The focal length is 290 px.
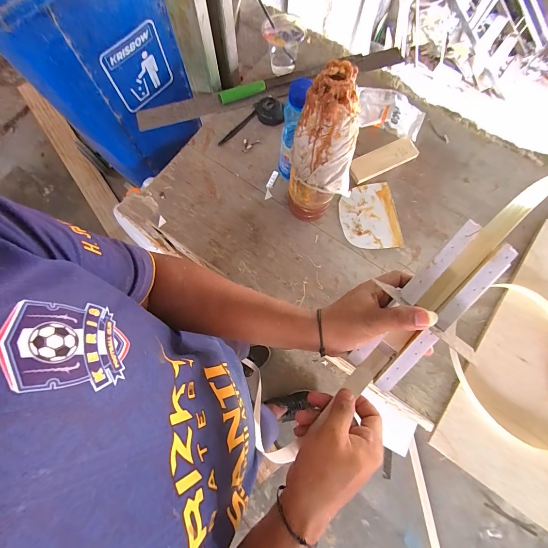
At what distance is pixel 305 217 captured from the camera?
0.588m

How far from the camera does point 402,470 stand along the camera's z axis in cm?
119.0

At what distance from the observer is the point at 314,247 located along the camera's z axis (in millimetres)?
606

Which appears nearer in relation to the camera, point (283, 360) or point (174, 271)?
point (174, 271)

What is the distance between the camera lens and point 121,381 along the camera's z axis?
189mm

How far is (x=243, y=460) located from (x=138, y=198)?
53.4 cm

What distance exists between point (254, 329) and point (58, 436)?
0.199 metres

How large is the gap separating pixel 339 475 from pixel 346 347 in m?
0.111

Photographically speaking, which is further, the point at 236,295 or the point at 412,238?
the point at 412,238

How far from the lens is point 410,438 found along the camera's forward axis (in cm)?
119.0

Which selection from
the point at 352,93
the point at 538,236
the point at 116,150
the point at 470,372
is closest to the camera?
the point at 352,93

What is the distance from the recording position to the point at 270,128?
2.191ft

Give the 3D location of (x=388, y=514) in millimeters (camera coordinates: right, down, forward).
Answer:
(454, 953, 1149)

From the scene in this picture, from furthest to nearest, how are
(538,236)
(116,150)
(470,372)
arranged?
(116,150)
(538,236)
(470,372)

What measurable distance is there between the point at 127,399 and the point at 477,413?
1.929ft

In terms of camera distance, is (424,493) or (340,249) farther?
(424,493)

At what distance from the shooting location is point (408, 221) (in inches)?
24.63

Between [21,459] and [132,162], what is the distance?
128.2cm

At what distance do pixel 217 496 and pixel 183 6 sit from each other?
0.750 m

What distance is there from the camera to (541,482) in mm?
487

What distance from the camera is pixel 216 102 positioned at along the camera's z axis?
684 mm

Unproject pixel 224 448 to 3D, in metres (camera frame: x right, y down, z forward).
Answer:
(-0.050, 0.175, 0.290)

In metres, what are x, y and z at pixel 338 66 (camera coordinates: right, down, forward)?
(0.073, -0.235, 0.329)
